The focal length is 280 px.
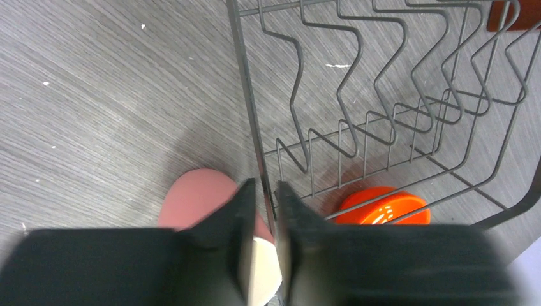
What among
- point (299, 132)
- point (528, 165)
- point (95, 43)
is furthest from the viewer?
point (528, 165)

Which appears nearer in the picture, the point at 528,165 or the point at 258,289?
the point at 258,289

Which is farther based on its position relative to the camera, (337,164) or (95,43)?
(337,164)

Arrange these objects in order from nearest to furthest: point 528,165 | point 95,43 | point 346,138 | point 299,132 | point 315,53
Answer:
point 95,43
point 315,53
point 299,132
point 346,138
point 528,165

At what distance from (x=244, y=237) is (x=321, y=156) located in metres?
0.187

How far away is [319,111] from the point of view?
0.261m

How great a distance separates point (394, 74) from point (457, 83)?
0.315 feet

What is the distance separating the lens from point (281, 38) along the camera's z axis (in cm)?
21.3

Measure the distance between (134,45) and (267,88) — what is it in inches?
4.08

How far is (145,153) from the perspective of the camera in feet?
0.724

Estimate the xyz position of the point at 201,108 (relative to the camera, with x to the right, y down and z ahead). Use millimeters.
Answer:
(-56, -36, 221)

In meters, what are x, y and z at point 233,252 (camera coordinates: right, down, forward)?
(-0.011, 0.031, 0.085)

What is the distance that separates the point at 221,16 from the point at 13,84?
0.142 meters

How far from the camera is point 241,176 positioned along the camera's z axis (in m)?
0.262

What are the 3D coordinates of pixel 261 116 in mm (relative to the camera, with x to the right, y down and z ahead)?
(-8, -33, 242)

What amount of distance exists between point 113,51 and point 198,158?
101mm

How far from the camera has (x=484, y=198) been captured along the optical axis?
43.8 cm

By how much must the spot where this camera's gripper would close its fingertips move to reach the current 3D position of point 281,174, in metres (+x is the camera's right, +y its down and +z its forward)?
(0.013, 0.002, 0.121)

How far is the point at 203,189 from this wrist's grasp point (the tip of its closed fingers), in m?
0.069

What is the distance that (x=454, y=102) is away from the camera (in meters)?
0.320

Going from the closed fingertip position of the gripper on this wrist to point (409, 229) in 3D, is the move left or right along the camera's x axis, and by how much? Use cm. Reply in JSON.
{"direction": "right", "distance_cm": 2.1}

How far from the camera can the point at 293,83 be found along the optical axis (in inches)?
9.45

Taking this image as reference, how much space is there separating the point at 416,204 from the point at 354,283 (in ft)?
0.974

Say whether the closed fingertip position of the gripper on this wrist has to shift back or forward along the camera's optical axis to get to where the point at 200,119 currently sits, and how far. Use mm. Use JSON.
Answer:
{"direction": "forward", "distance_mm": 75}

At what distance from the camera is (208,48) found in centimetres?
20.4

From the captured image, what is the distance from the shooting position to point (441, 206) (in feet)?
1.321

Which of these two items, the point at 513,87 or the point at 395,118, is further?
the point at 513,87
